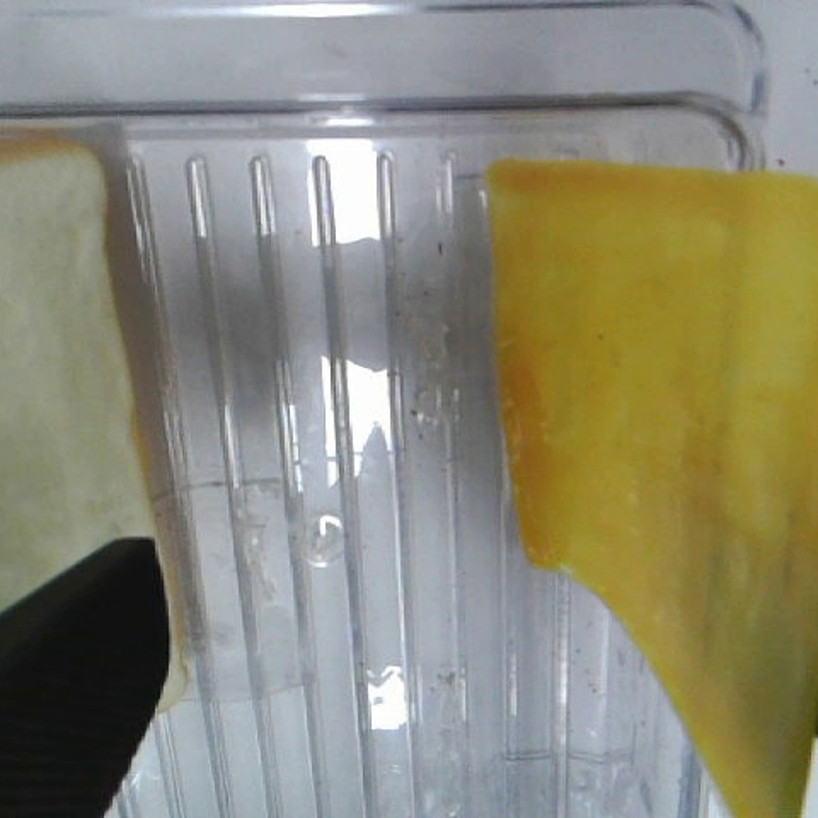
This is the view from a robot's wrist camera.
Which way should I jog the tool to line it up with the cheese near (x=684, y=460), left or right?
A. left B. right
B
